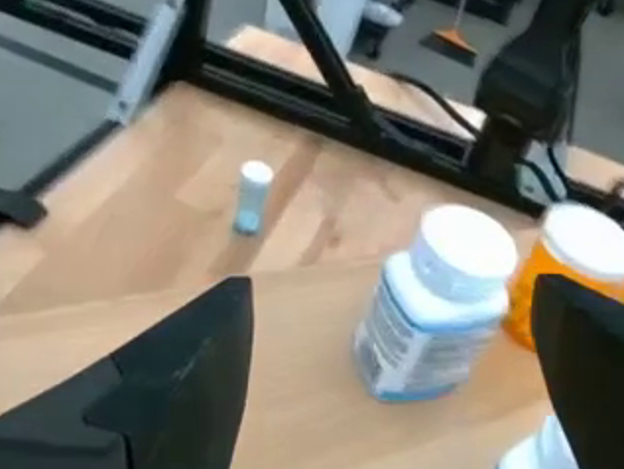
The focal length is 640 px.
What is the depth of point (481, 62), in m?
2.941
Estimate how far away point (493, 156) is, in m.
0.652
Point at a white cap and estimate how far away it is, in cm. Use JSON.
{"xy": [591, 245], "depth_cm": 29.1}
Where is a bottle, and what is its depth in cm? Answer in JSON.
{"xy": [437, 308], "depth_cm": 24.3}
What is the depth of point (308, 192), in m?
0.611
